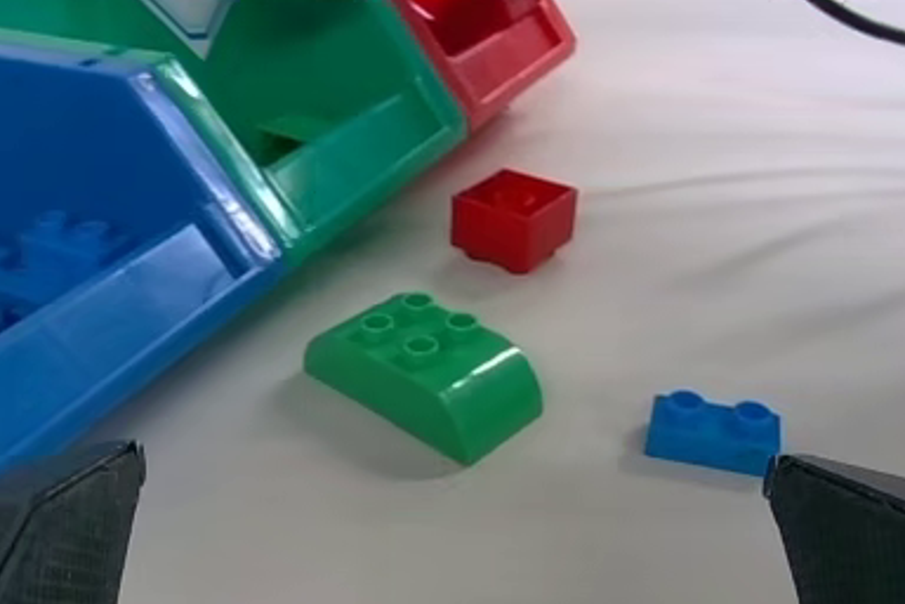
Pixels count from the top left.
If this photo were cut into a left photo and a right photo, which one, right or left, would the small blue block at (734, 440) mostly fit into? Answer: Right
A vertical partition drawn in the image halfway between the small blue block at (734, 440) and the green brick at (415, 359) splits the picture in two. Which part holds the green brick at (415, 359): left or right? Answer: Left
